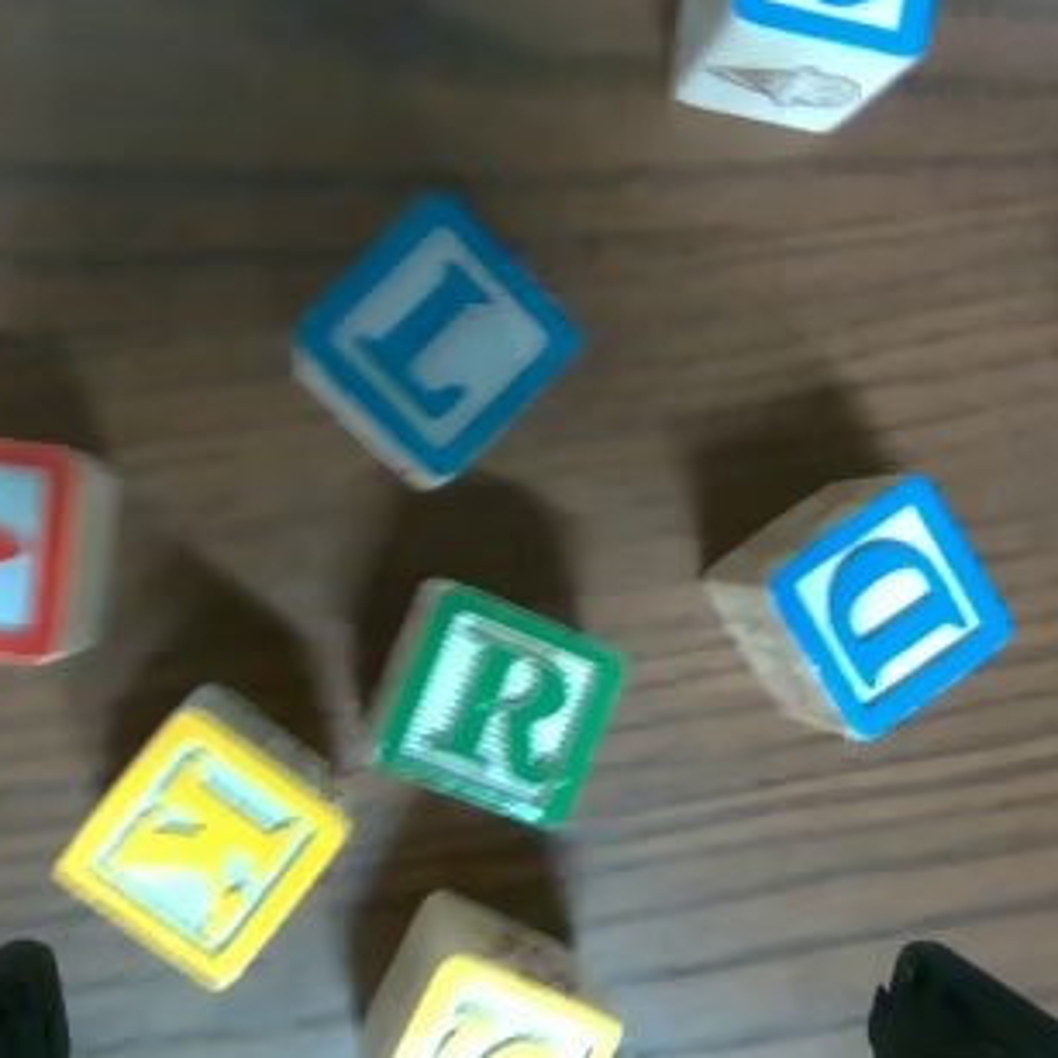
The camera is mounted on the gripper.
* **breadth of the blue-topped cube at (435, 339):** 3.3 centimetres
* **measured depth of the yellow-faced cube at (205, 846):** 15.7 centimetres
* **est. distance the blue-topped cube at (435, 339) to the green-framed cube at (497, 697):** 5.1 centimetres
